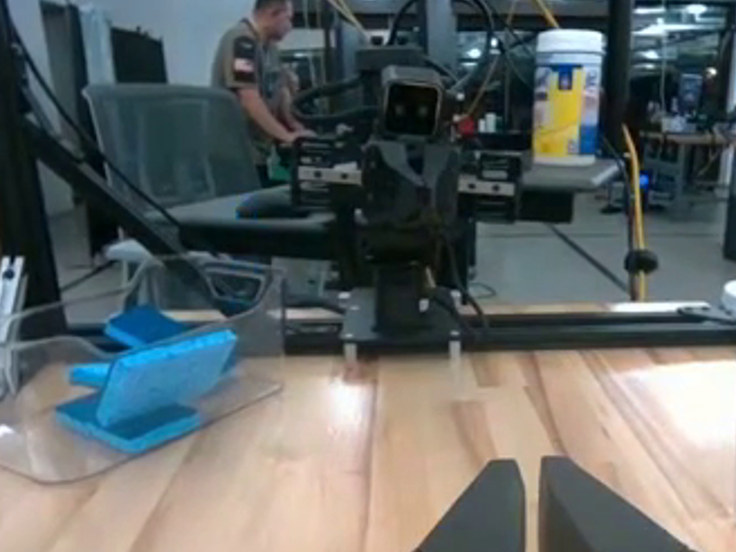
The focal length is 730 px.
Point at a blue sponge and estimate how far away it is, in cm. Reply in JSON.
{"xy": [138, 326], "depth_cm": 65.3}
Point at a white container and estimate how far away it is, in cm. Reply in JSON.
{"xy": [571, 48], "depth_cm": 115.2}
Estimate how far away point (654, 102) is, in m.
6.095
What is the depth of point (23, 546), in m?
0.427
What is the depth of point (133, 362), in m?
0.516
